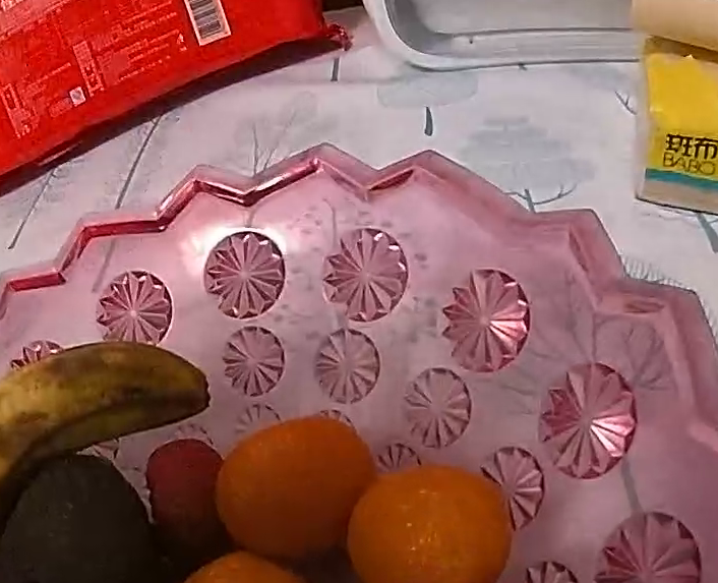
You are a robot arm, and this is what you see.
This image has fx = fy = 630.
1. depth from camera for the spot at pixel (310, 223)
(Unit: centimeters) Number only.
20.5
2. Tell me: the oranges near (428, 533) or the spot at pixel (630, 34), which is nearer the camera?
oranges near (428, 533)
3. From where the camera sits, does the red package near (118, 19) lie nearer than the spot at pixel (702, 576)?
no
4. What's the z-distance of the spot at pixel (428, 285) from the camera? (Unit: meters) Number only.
0.188
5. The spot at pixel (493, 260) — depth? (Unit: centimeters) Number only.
17.4
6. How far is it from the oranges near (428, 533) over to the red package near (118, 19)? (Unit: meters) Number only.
0.399
